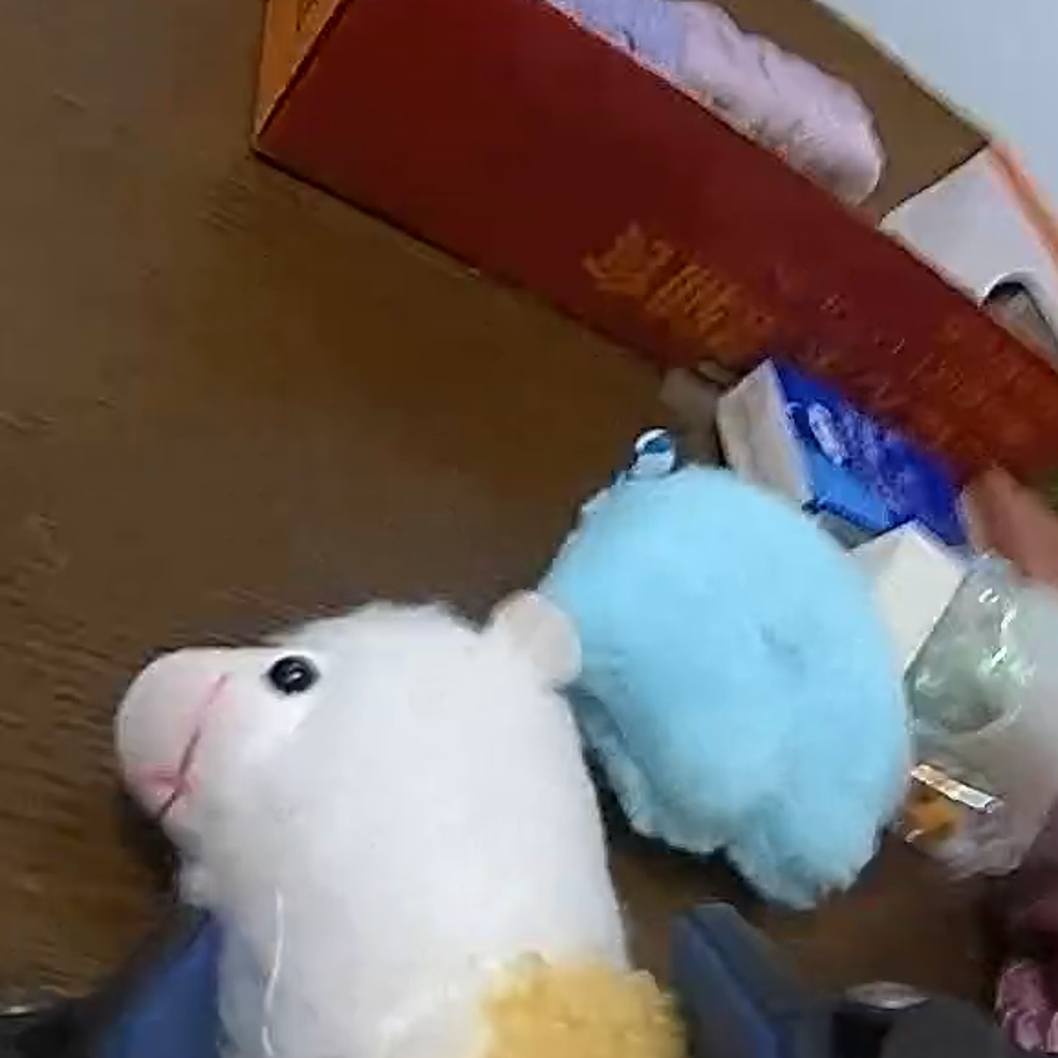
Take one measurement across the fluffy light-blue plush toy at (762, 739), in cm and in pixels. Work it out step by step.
True size ≈ 8.6 cm
Edges: (638, 474), (832, 888)
Apparent size = √((832 − 638)² + (888 − 474)²) = 457 px
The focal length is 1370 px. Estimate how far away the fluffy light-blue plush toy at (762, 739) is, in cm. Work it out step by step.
Depth = focal length × true size / apparent size = 1370 × 8.6 / 457 = 25.8 cm
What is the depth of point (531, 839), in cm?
15.1
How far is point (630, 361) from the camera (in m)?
0.356
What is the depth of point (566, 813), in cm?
15.8
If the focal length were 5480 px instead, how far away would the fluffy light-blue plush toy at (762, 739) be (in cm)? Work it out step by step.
Depth = focal length × true size / apparent size = 5480 × 8.6 / 457 = 103.1 cm
